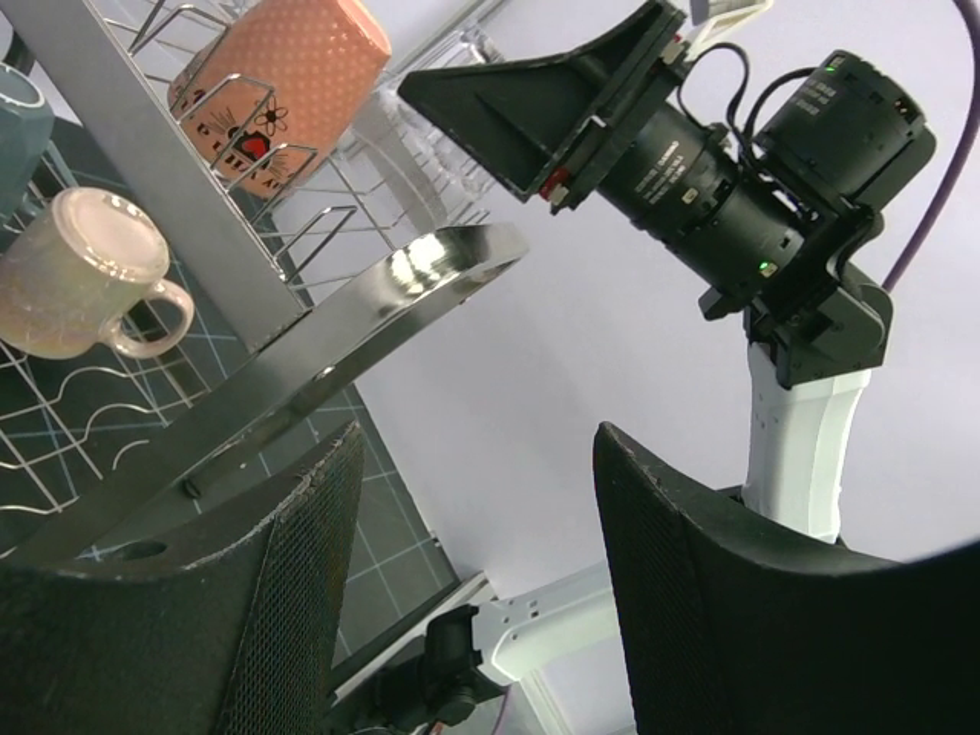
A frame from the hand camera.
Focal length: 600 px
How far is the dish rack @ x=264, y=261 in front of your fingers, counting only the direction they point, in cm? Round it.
Roughly 8 cm

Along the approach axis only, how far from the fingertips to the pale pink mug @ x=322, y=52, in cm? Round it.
Roughly 18 cm

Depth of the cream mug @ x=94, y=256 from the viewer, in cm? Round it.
Roughly 42 cm

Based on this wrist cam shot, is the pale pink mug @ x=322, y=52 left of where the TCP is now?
Yes

